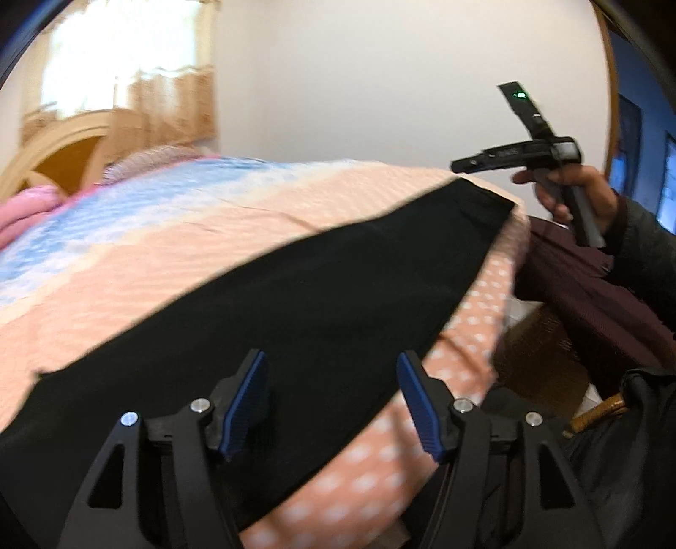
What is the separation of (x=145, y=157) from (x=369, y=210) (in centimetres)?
154.0

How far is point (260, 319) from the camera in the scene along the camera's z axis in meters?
0.19

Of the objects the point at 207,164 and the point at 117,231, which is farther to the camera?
the point at 207,164

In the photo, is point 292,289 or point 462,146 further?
point 462,146

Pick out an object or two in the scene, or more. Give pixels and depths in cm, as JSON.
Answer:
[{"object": "peach dotted bedspread", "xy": [148, 287], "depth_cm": 23.2}, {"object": "pants", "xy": [295, 274], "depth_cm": 22.5}]

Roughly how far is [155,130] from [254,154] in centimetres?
95.9

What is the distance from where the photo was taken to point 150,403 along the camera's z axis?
0.410 ft

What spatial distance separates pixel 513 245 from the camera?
0.998 ft

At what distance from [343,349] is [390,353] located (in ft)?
0.12

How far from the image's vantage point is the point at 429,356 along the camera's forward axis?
0.19 m

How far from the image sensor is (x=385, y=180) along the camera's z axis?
0.51m

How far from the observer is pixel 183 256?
0.29 metres

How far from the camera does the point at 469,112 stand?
90.5 centimetres

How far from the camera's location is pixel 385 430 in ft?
0.48

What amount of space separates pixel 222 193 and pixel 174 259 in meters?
0.33

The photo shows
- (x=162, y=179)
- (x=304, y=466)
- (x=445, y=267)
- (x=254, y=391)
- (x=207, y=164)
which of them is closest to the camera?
(x=254, y=391)

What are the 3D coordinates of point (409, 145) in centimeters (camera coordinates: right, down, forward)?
(44.0, -78.9, 122.9)

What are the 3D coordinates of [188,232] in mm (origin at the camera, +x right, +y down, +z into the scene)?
(-223, -89, 359)
